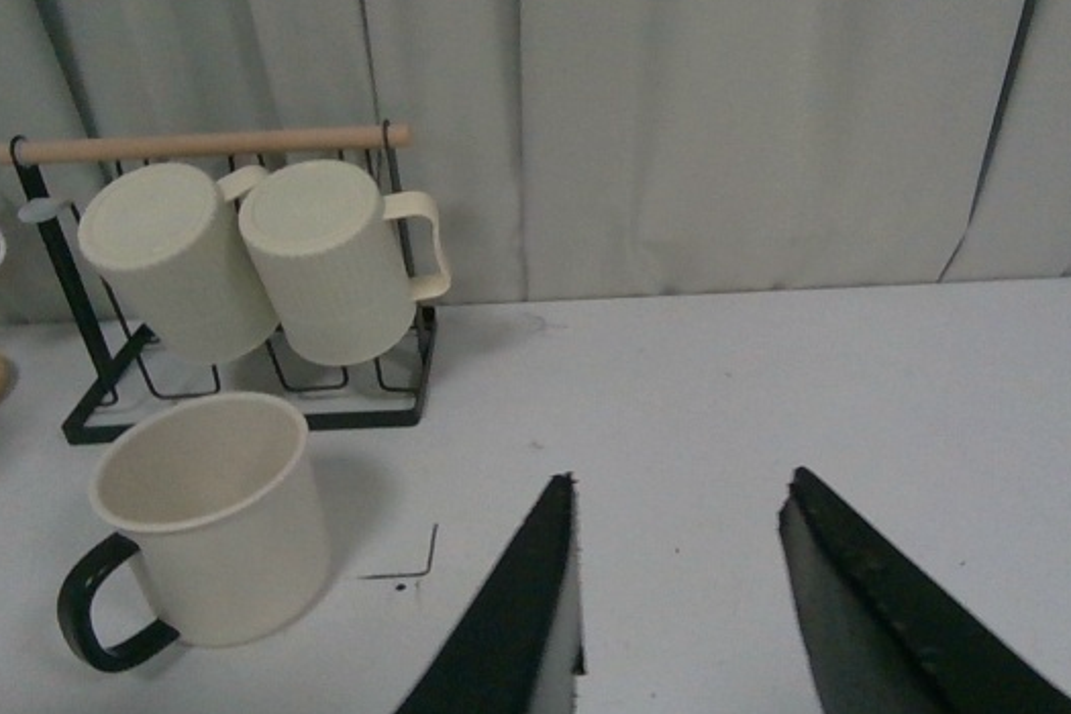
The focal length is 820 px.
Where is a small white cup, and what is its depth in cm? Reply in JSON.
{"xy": [158, 233], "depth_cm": 41.7}
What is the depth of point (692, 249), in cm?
62.1
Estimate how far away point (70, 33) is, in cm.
51.2
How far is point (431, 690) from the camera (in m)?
0.07
